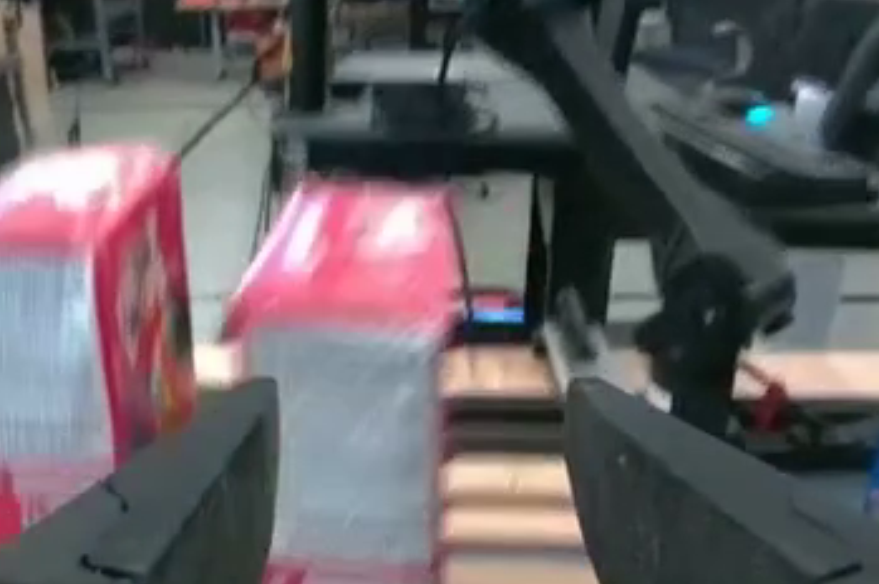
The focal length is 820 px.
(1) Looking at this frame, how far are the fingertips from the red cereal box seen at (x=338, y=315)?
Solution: roughly 6.1 centimeters
